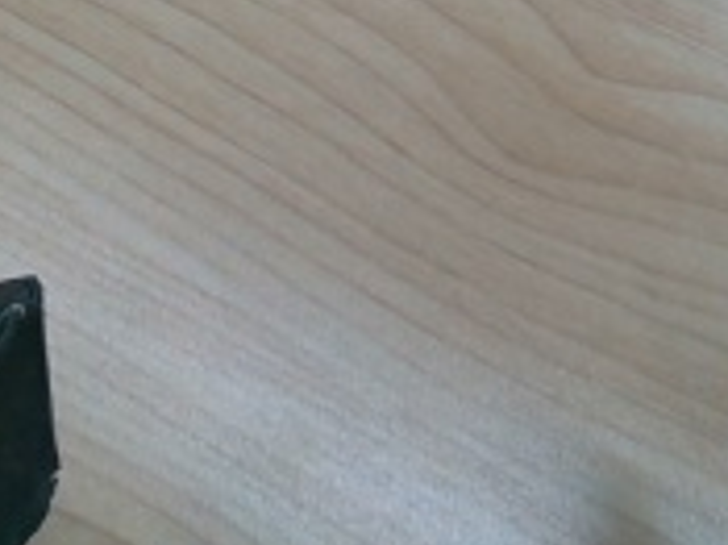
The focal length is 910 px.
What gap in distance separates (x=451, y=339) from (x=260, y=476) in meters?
0.035

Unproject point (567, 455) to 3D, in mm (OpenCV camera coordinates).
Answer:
(28, 25, 127)

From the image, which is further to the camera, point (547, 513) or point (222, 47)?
point (222, 47)

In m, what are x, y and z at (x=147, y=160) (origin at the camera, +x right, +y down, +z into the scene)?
(-0.036, -0.019, 0.149)

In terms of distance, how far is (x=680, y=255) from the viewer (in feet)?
0.472

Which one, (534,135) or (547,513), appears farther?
(534,135)

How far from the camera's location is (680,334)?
137 millimetres

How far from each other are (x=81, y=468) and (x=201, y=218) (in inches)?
1.71

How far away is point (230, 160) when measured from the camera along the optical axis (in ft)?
0.490

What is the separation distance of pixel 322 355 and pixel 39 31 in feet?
0.272

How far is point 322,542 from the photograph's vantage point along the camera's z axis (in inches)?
4.68

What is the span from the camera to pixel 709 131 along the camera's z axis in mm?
157

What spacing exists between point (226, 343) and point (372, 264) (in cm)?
2.6

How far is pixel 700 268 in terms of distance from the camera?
0.469 feet

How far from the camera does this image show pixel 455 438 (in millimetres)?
127

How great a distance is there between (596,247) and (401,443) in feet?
0.149

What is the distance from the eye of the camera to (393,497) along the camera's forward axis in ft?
0.402

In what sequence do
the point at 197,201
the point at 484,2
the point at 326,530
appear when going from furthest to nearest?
the point at 484,2, the point at 197,201, the point at 326,530

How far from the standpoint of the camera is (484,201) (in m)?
0.147

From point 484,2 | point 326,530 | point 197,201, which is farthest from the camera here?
point 484,2

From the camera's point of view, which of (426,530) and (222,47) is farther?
(222,47)

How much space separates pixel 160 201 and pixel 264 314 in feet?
0.088

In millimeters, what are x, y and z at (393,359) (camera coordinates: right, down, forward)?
(4, 13, 133)
